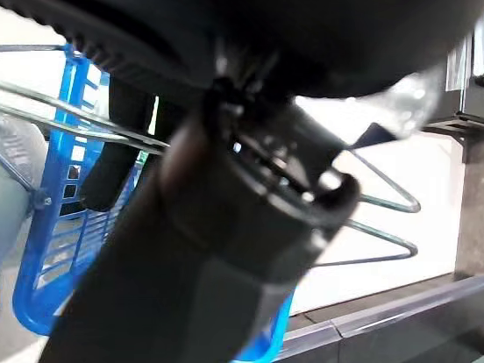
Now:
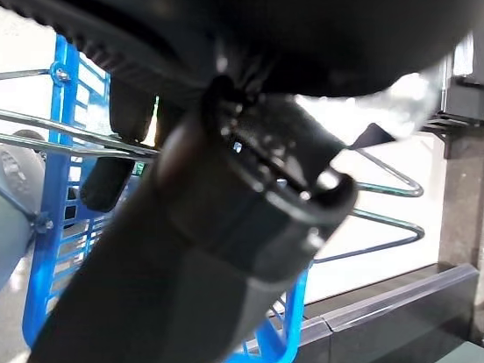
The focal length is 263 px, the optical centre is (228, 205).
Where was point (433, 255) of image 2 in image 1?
[450, 264]
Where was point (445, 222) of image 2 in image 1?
[463, 229]
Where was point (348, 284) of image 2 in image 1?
[359, 290]
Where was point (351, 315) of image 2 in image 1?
[361, 321]
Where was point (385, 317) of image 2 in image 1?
[397, 325]
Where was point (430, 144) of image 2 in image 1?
[448, 147]
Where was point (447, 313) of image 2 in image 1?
[464, 324]
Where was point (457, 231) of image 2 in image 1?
[475, 238]
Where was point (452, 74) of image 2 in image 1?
[472, 74]
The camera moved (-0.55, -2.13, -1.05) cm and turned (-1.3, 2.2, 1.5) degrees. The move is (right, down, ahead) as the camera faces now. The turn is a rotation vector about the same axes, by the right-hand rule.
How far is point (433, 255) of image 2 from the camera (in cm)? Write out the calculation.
In image 1: (450, 264)
Lens distortion: small
Without the rotation = (450, 264) rotated by (1.3, -2.2, -1.5) degrees = (434, 251)
Disparity in y = 251 - 255 = -4 px, too small to triangulate
Estimated depth ≈ 112.6 cm
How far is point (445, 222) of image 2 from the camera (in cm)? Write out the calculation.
In image 1: (463, 229)
Lens distortion: small
Without the rotation = (463, 229) rotated by (1.3, -2.2, -1.5) degrees = (446, 216)
Disparity in y = 216 - 222 = -6 px, too small to triangulate
Estimated depth ≈ 111.7 cm
